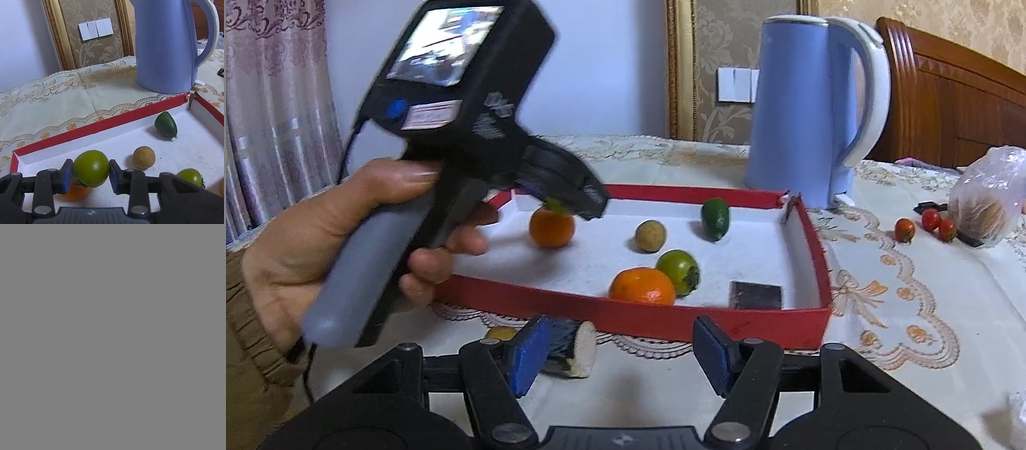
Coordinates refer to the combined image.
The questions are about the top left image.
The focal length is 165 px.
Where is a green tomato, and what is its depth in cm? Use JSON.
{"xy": [91, 168], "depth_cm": 13.0}
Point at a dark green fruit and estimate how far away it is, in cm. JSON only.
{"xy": [166, 126], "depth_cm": 22.3}
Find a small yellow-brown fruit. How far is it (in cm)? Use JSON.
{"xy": [144, 157], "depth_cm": 19.3}
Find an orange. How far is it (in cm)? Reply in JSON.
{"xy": [75, 192], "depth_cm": 17.5}
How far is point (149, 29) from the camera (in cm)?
27.7
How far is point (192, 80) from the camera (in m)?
0.316
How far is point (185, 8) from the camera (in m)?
0.227
